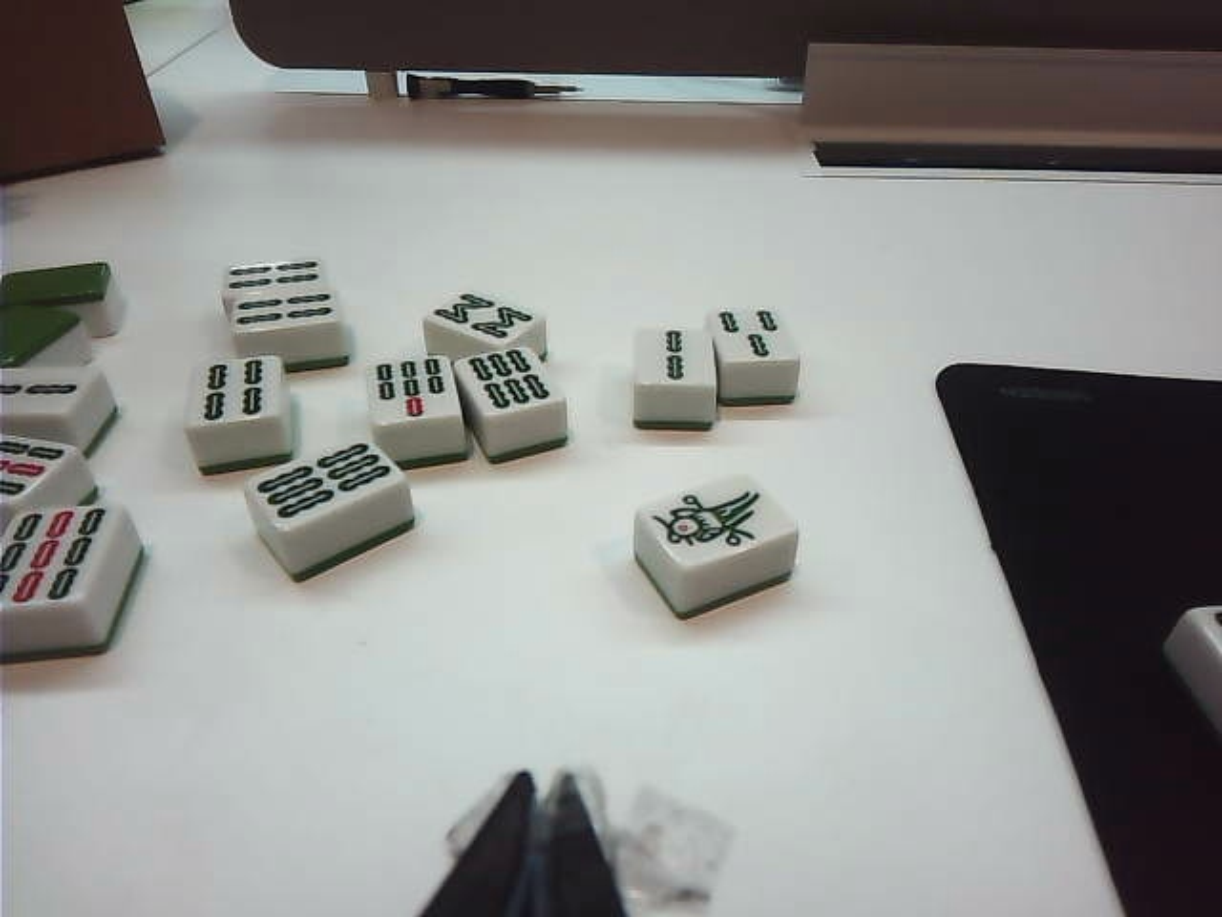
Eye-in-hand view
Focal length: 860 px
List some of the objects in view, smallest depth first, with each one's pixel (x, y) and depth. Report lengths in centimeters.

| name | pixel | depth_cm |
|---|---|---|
| clear plastic piece | [669, 853] | 20.8 |
| white mahjong tile | [67, 575] | 24.5 |
| white mahjong tile | [709, 545] | 26.1 |
| white mahjong tile | [314, 514] | 26.8 |
| white mahjong tile | [33, 472] | 28.1 |
| white mahjong tile | [417, 419] | 31.0 |
| white mahjong tile | [237, 411] | 31.0 |
| black tablet | [1098, 495] | 31.3 |
| white mahjong tile | [73, 405] | 31.3 |
| white mahjong tile | [510, 404] | 31.7 |
| white mahjong tile | [674, 369] | 33.9 |
| white mahjong tile | [757, 360] | 34.7 |
| white mahjong tile | [308, 331] | 36.4 |
| white mahjong tile | [472, 323] | 36.4 |
| white mahjong tile | [293, 276] | 39.4 |
| brown box | [75, 92] | 53.1 |
| black pen | [417, 86] | 69.0 |

